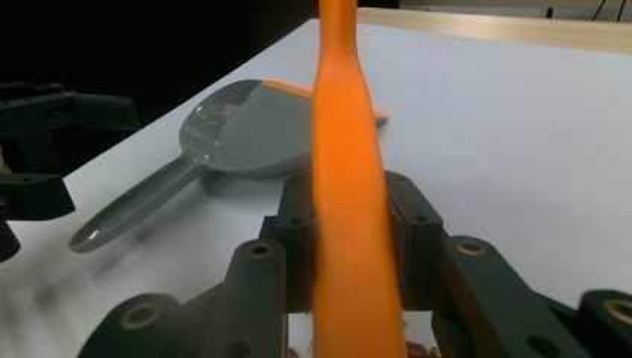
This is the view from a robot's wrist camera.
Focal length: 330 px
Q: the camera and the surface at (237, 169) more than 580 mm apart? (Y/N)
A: N
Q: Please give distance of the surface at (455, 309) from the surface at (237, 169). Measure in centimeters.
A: About 22.2 cm
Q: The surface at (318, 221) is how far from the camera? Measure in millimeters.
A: About 85 mm
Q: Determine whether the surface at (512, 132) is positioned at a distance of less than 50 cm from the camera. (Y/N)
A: Y
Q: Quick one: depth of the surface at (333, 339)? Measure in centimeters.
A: About 7.1 cm
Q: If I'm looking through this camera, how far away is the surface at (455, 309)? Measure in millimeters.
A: About 64 mm
